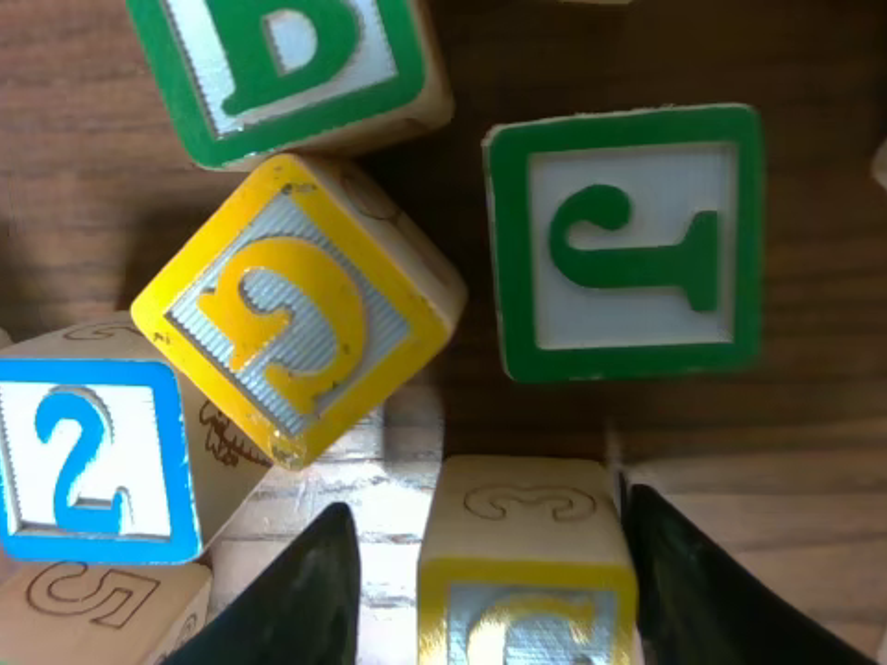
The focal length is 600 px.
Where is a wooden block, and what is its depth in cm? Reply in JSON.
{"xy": [527, 579], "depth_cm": 7.9}
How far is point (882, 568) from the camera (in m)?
0.109
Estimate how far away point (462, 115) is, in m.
0.096
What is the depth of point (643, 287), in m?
0.069
